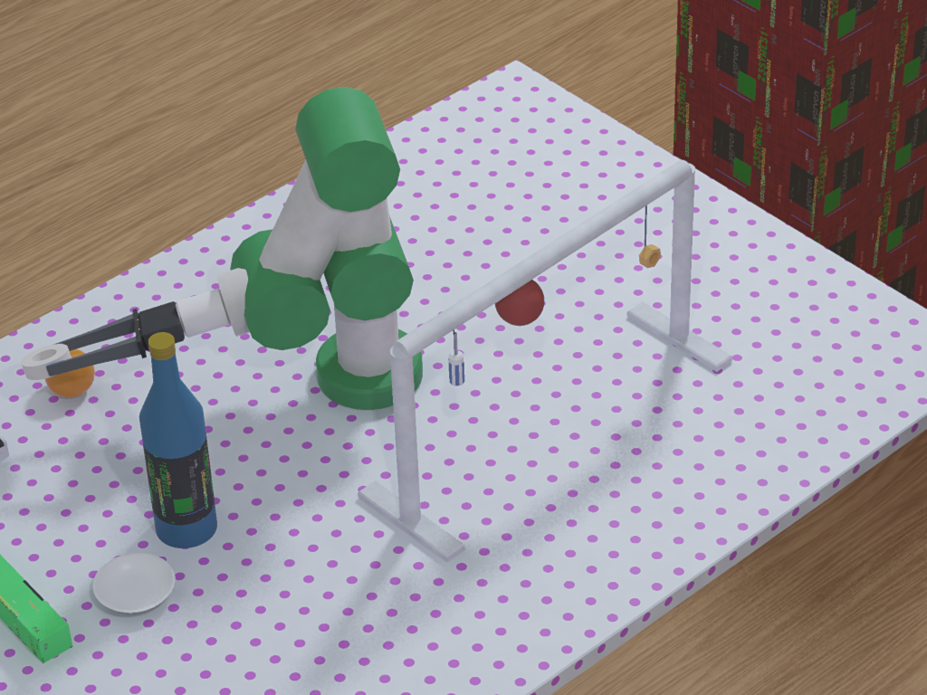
> How far back from the lens is the ball near (521,305) (metres)?
3.13m
> distance from camera to the nut near (649,256) (metres)?
3.30m
> Point (112,179) to the nut near (649,256), how far (metres)?
2.21m
> Which is further off, point (112,179) or the bowl near (134,582)?
point (112,179)
> From the camera's point of view, how much farther is point (167,71) than point (167,471) (metres)?
2.45m
> Can you measure the ball near (521,305) to point (198,568) (metres)?
0.50m
> Work out how far point (198,568) is from the camera's viewpoint. (Unit: metres)
3.17m
> More than 1.6m between the camera and point (355,169)?
yes
